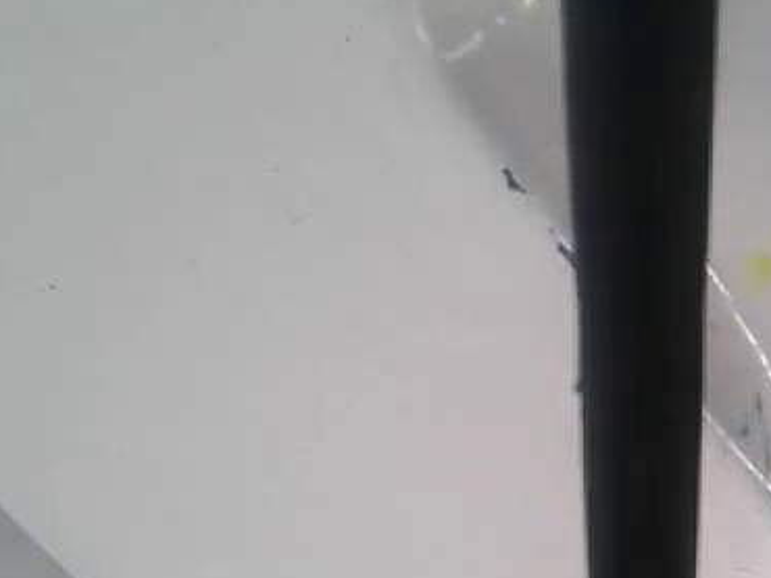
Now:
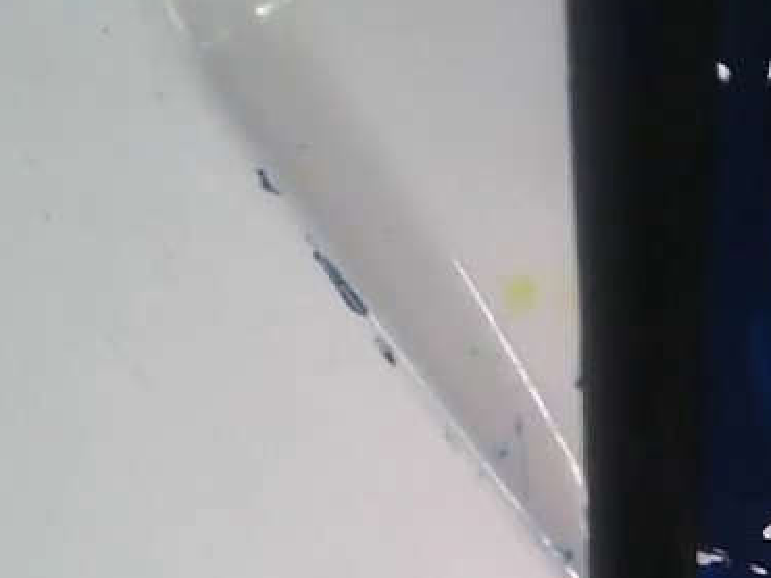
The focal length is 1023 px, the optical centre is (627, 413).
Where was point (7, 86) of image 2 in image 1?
[258, 104]
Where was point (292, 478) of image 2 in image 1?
[527, 456]
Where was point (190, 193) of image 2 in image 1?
[431, 192]
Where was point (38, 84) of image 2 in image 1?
[287, 100]
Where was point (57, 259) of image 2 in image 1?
[306, 262]
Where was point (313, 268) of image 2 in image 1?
[557, 262]
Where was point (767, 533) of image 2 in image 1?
out of view
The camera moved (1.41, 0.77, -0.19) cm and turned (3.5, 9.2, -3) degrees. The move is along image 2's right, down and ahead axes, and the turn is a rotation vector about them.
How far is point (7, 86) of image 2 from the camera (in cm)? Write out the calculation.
In image 1: (258, 104)
Lens distortion: too large to triangulate
Depth by eye ≈ 18.3 cm
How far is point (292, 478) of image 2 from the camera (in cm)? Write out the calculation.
In image 1: (527, 456)
Lens distortion: small
Without the rotation = (527, 456) rotated by (-3.5, -9.2, 3) degrees = (352, 511)
Parallax in x = 352 - 292 = 60 px
Pixels from centre = 352 - 627 = -275 px
Depth = (focal length · move right - pixels from centre · move ahead) / parallax = (1023 · 1.41 - (-275) · (-0.19)) / 60 = (1442.43 - 52.25) / 60 = 1390.18 / 60 = 23.2 cm
